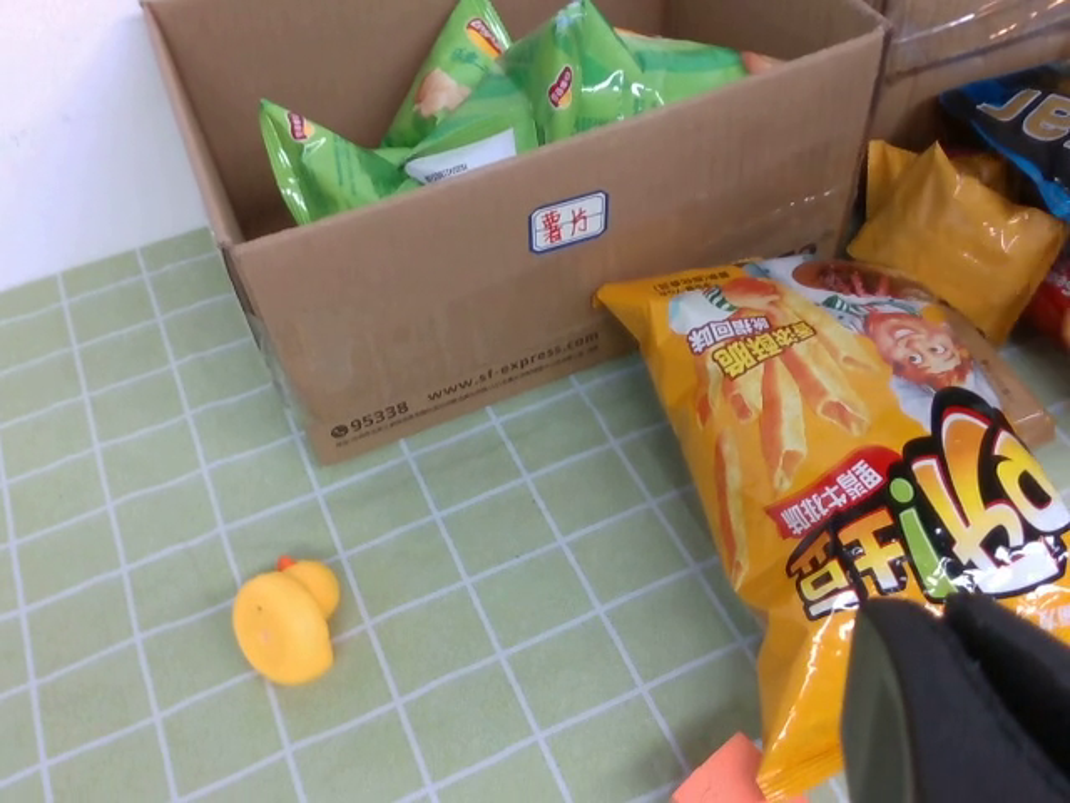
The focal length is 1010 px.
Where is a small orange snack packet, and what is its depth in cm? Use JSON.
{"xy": [860, 464], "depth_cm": 39.0}
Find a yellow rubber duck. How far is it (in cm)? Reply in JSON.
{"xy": [285, 606], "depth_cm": 42.1}
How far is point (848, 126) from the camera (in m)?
0.478
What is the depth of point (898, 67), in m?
0.503
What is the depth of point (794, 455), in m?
0.396
